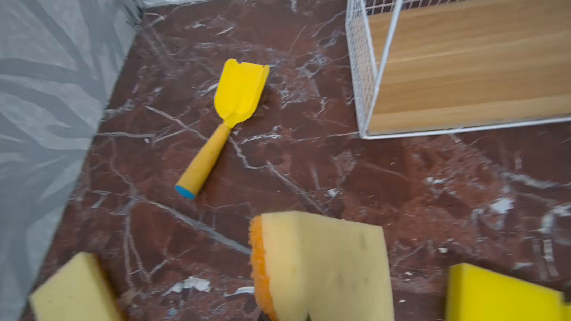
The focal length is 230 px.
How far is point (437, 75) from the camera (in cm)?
29.3
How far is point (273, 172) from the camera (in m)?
0.30
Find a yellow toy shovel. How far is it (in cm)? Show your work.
Location: (243, 77)
Endpoints: (197, 194), (250, 62)
Size in the image = sqrt((250 - 197)**2 + (194 - 62)**2) = 142 px
True size ~ 19.2 cm
Depth = focal length * true size / size in the image = 230 * 19.2 / 142 = 31.1 cm
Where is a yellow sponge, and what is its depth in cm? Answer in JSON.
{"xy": [504, 315], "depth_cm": 19.2}
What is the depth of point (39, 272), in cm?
30.2
